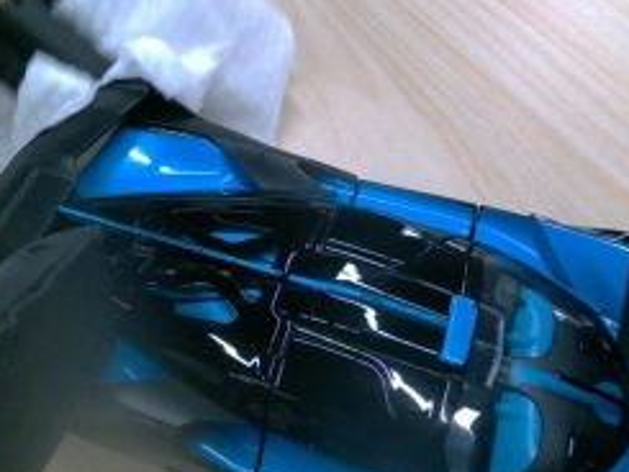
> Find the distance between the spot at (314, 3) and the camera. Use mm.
Approx. 179 mm.
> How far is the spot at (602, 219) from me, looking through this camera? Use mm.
Approx. 135 mm.
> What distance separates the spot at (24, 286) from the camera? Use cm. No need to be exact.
Approx. 6 cm.
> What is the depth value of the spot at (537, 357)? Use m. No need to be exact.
Approx. 0.10 m.
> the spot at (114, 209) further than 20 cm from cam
No.
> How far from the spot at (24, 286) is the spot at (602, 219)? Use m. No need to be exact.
Approx. 0.13 m.
